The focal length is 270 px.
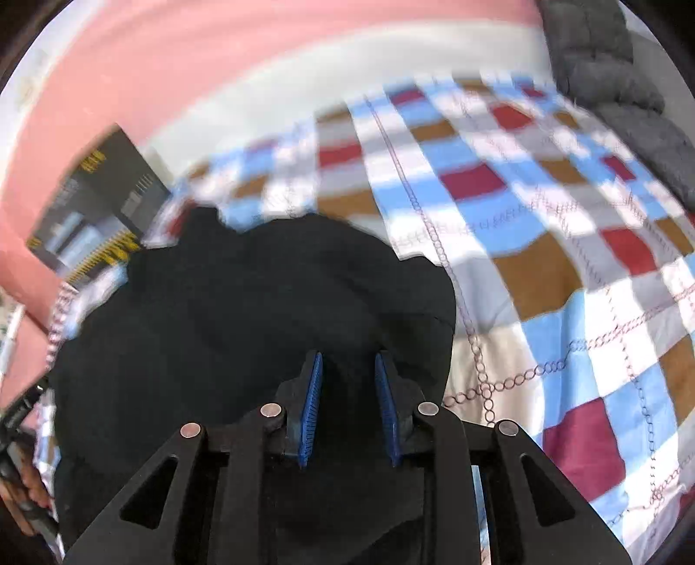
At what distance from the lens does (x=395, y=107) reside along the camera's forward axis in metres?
0.414

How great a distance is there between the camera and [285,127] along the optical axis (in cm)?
48.7

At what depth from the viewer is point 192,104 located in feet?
1.312

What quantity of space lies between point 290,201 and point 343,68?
33.6cm

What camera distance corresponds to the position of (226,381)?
151mm

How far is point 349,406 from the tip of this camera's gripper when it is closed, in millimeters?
25

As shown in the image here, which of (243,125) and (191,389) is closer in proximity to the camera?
(191,389)

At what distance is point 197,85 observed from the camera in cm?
37.0

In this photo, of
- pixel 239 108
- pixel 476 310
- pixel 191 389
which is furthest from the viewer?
pixel 239 108

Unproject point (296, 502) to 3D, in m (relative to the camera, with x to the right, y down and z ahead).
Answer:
(-0.025, 0.108, 0.104)

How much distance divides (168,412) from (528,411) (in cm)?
24.0

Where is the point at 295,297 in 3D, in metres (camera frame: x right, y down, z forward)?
(-0.033, 0.003, 0.177)

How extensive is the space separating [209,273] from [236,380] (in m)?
0.099

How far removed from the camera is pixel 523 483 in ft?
0.137

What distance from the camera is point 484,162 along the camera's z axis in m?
0.285

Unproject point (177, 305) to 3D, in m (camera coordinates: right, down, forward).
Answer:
(-0.133, 0.011, 0.184)

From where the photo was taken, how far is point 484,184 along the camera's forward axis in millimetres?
265

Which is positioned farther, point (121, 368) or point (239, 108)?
point (239, 108)

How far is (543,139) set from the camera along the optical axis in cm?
28.0

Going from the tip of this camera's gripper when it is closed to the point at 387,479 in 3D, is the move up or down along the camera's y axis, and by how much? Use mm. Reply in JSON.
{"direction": "down", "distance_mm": 57}

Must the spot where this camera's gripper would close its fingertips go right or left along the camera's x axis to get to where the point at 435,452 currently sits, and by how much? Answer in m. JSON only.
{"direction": "right", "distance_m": 0.022}

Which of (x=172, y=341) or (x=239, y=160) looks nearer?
(x=172, y=341)

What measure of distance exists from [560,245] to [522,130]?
0.265 m

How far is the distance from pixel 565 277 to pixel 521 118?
0.343m

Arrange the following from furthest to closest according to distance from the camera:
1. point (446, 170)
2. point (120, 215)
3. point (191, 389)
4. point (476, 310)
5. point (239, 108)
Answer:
point (239, 108) > point (120, 215) > point (446, 170) > point (476, 310) > point (191, 389)

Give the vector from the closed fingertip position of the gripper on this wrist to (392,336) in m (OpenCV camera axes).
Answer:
(0.028, -0.010, 0.030)

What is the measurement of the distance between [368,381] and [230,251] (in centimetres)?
16.3
